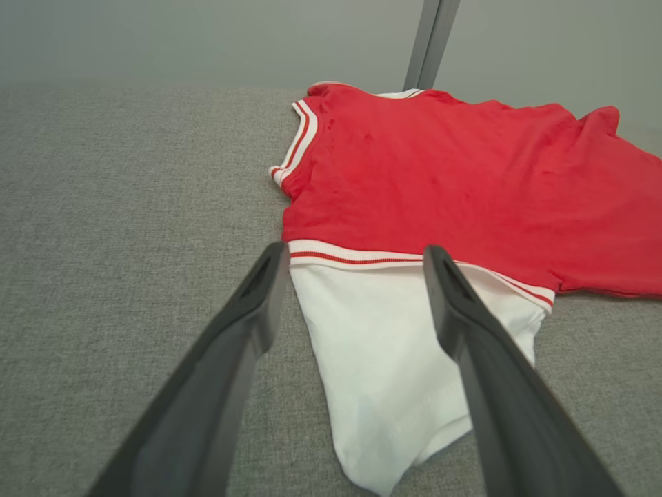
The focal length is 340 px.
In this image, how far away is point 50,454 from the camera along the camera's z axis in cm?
12.0

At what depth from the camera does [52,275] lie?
162 mm

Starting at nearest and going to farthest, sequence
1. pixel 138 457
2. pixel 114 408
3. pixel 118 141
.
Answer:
pixel 138 457 → pixel 114 408 → pixel 118 141

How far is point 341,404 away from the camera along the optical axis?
0.138 m

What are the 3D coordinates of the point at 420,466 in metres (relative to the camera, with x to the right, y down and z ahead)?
(0.035, 0.086, 0.132)

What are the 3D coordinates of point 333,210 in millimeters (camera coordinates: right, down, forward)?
(1, -23, 202)

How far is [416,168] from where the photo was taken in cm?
25.0

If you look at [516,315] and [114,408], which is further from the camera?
[516,315]

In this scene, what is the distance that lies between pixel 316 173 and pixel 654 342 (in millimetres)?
220

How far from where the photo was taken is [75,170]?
21.2 cm

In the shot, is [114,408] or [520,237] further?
[520,237]

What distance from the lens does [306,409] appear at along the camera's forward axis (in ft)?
0.461

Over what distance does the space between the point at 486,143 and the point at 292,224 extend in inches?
8.27

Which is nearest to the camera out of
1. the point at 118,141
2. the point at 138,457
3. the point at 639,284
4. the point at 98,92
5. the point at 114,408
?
the point at 138,457

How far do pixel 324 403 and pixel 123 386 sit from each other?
0.267 feet

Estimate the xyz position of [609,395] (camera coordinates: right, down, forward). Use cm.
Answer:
(13.6, 7.2, 15.7)

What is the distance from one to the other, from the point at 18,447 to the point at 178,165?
166 millimetres

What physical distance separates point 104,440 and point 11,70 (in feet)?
2.123

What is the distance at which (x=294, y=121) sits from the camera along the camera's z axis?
28.9 centimetres

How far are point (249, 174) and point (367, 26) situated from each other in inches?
17.32

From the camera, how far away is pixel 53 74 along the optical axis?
51.1 centimetres

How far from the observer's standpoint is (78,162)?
0.217 meters

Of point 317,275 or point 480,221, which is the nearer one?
point 317,275
